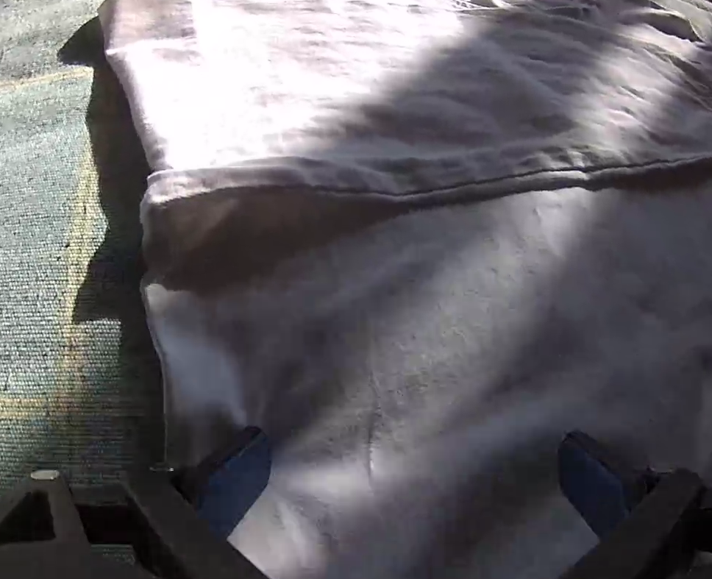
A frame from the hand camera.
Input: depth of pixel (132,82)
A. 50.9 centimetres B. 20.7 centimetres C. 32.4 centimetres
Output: B
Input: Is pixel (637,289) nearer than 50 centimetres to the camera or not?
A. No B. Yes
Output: B
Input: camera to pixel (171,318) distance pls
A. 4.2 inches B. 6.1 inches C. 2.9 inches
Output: B
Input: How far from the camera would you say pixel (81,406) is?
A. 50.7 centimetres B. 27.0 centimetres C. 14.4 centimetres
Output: C
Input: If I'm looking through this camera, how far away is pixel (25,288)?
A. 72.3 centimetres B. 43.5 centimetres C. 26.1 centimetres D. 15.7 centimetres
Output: D
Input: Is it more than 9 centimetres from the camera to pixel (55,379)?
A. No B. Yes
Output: B
